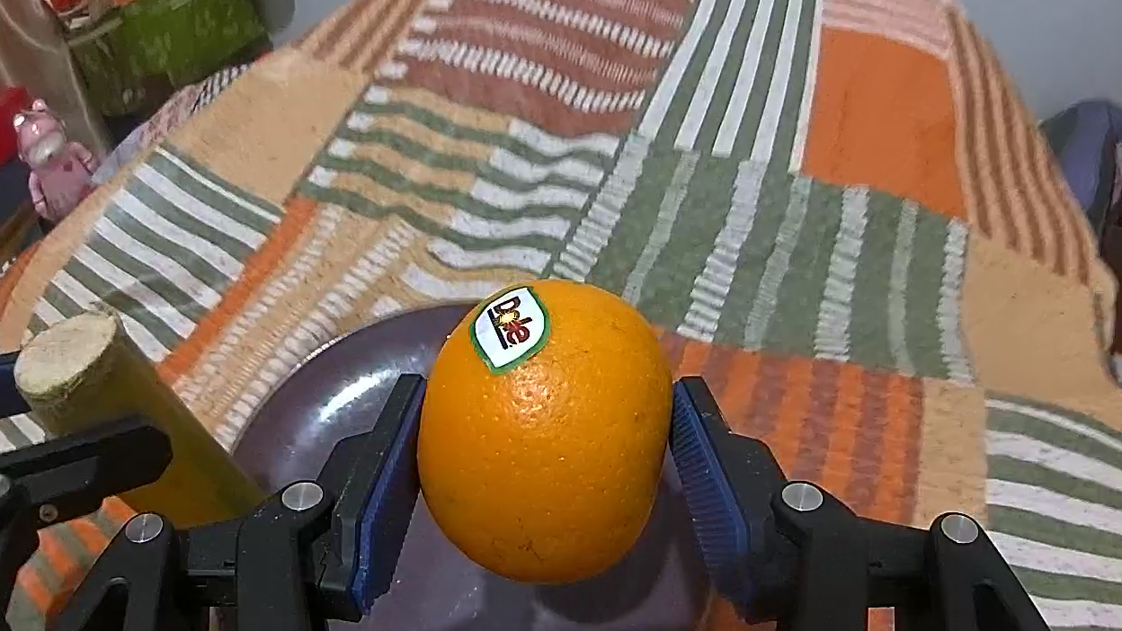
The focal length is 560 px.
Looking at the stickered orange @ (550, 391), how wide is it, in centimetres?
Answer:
4.5 centimetres or so.
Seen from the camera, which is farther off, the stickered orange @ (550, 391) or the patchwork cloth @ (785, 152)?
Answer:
The patchwork cloth is the more distant one.
